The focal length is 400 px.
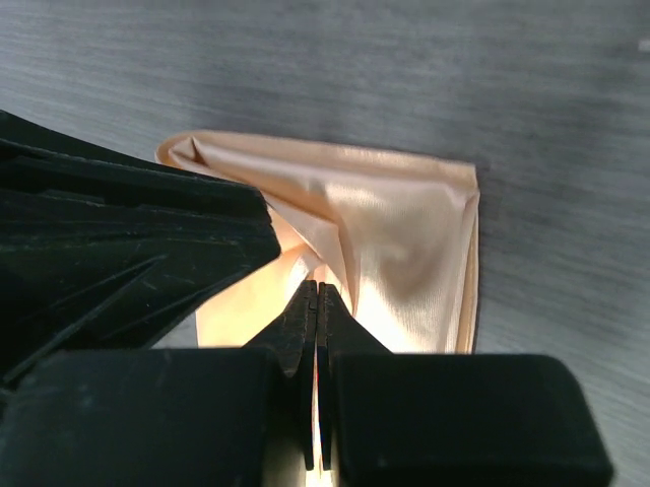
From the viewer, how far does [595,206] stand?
10.7cm

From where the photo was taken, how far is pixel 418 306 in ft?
0.488

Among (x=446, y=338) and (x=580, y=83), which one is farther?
(x=446, y=338)

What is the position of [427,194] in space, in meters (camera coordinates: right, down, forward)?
(0.033, -0.016, 0.131)

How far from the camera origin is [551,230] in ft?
0.380

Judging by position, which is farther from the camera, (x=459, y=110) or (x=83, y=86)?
(x=83, y=86)

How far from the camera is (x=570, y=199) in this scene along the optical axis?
0.360 ft

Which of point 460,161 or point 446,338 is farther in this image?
point 446,338

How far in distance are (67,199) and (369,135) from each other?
9.2 cm

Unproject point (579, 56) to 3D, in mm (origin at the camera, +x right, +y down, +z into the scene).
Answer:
(62, -46, 96)

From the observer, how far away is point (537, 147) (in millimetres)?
109

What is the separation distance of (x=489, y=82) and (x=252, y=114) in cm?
9.4

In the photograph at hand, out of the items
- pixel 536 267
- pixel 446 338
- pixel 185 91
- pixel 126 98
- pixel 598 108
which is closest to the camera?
pixel 598 108

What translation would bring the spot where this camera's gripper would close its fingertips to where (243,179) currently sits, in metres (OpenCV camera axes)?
(-0.033, -0.045, 0.021)

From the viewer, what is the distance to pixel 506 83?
0.108 metres

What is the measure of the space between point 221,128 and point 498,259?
0.419 ft

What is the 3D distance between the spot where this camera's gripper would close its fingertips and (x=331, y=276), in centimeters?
1.3

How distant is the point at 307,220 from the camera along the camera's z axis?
0.156m

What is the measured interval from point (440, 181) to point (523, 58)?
0.133ft

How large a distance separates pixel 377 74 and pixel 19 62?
27.0cm

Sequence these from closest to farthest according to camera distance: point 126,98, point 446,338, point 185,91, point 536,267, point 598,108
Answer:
point 598,108 → point 536,267 → point 446,338 → point 185,91 → point 126,98

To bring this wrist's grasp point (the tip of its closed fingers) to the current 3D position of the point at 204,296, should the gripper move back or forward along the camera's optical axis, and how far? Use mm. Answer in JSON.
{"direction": "back", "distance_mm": 27}

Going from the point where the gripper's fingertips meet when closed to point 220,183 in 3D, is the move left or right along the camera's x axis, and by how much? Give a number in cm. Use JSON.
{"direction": "left", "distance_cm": 3.0}

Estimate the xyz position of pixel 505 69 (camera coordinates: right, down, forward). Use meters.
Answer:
(0.048, -0.047, 0.106)

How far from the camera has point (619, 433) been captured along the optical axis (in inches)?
5.07

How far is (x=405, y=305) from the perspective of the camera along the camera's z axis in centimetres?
15.1

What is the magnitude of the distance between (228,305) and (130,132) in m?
0.113
